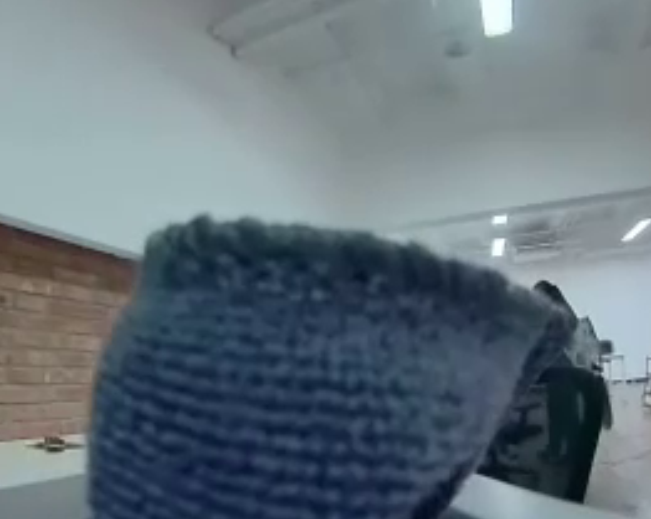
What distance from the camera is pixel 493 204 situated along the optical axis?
272.8 centimetres

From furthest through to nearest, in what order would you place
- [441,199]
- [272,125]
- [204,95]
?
[441,199] > [272,125] > [204,95]

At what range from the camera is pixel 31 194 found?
977 mm

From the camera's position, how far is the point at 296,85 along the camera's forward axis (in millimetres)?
2769

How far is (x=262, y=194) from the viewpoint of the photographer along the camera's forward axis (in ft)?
7.075

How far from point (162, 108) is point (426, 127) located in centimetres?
227.1

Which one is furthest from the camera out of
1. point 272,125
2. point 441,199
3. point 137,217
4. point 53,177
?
point 441,199

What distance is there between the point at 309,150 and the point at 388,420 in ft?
9.466

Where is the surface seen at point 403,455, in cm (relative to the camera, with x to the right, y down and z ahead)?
(1.1, 2.7, 4.8)

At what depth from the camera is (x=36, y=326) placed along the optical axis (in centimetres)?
100.7

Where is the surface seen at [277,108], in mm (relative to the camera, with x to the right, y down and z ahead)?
(-321, -1037, 2448)

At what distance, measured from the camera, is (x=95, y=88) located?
3.988 ft

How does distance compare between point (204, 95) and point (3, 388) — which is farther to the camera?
point (204, 95)

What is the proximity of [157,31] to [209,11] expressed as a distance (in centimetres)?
53.9

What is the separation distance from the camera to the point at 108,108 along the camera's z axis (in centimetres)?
126.6

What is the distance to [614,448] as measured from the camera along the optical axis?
262.4cm

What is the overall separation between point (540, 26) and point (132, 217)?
10.140 ft

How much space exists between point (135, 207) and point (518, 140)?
2.738 m

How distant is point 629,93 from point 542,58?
75.4 centimetres

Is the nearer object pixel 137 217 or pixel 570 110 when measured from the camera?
pixel 137 217

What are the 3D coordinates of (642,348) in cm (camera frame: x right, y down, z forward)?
(404.5, 111.2, 399.2)

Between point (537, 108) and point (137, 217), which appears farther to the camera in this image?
point (537, 108)

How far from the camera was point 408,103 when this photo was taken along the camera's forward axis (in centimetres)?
318.4
